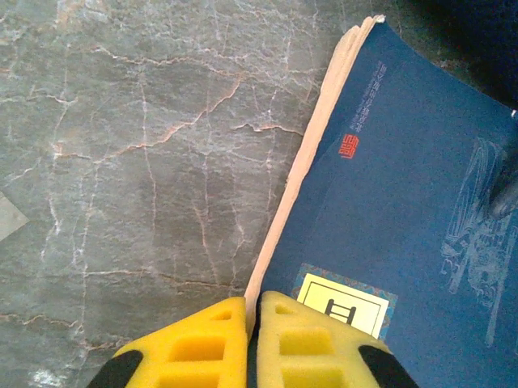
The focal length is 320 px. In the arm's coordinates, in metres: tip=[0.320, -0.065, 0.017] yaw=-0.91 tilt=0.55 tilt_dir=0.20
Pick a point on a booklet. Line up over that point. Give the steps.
Booklet: pixel (404, 242)
Going straight down, the gripper lands at: (251, 302)
Error right in the picture: about 0.051 m
Error up in the picture: about 0.018 m
Picture right, in the arm's axes = (cos(yaw), sin(yaw)) = (cos(-0.91), sin(-0.91)) = (0.614, -0.790)
Picture up, in the arm's axes = (-sin(yaw), cos(yaw)) = (0.790, 0.614)
Move = error right * picture right + error up * picture up = 0.051 * (0.614, -0.790) + 0.018 * (0.790, 0.614) = (0.046, -0.029) m
Goal = tip + move = (0.320, -0.065) + (0.046, -0.029) = (0.366, -0.094) m
Distance to move = sqrt(0.046^2 + (-0.029)^2) = 0.054 m
Lined up before moving (within 0.02 m)? 0.054 >= 0.02, so no
